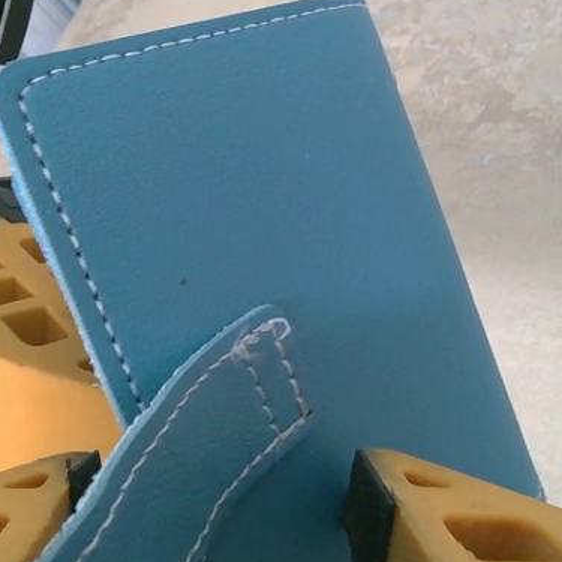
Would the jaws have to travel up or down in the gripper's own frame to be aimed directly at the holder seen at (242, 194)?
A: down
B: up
B
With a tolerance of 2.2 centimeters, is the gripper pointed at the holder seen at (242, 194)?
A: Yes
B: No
B
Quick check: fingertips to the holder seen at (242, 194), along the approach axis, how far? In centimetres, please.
1.5 centimeters
